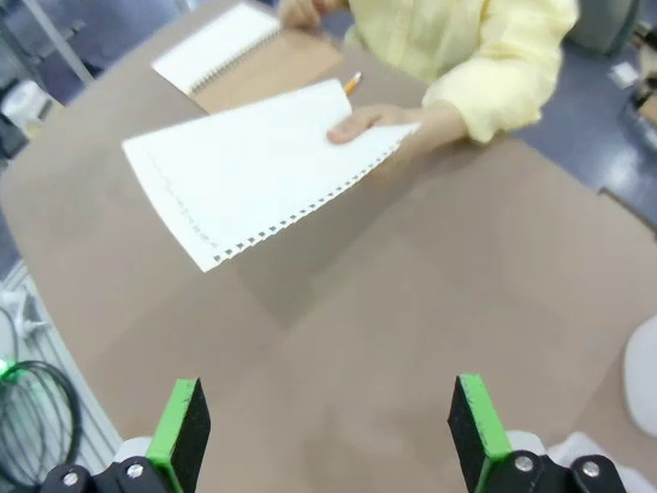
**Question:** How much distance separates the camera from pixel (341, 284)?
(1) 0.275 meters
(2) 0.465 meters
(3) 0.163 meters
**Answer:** 2

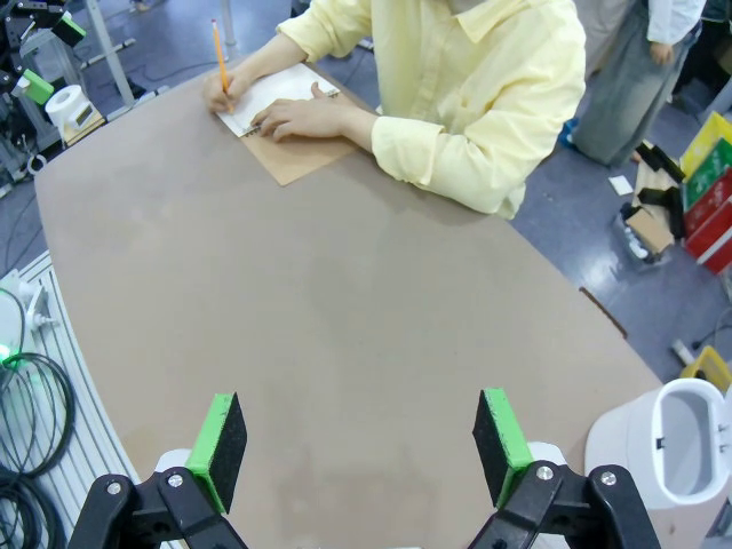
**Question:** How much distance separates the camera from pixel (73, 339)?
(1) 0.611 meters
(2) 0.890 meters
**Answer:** 1

